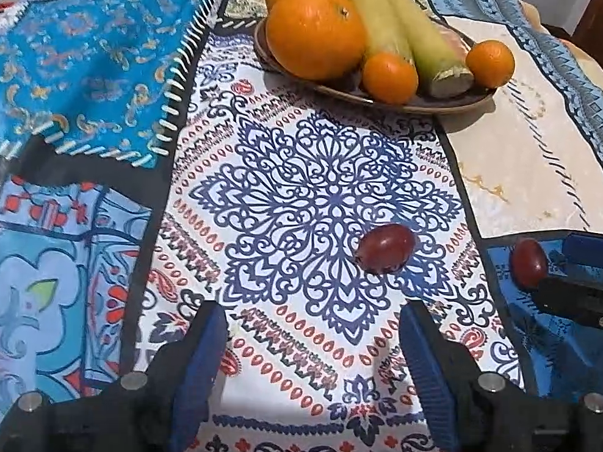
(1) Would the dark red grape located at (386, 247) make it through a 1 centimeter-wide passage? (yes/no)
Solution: no
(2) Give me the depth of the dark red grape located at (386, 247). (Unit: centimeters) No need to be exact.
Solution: The camera is 17 centimeters from the dark red grape located at (386, 247).
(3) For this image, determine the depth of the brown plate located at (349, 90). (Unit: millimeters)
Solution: Looks like 230 millimeters.
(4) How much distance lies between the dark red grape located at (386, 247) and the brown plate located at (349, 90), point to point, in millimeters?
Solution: Somewhere around 114 millimeters.
